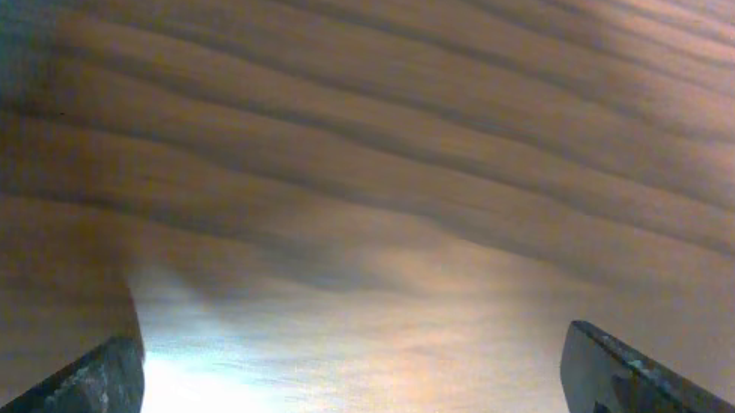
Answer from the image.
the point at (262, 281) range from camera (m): 0.108
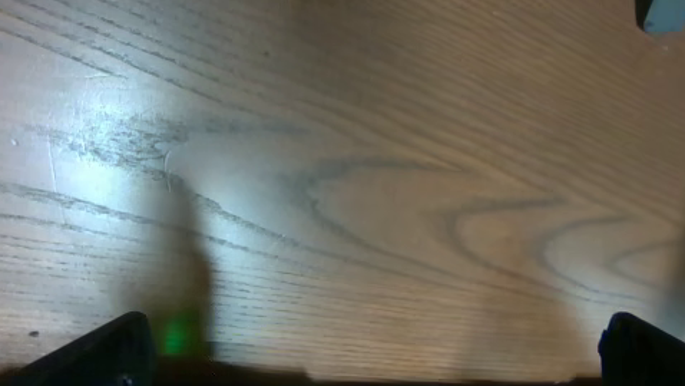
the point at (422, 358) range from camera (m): 0.398
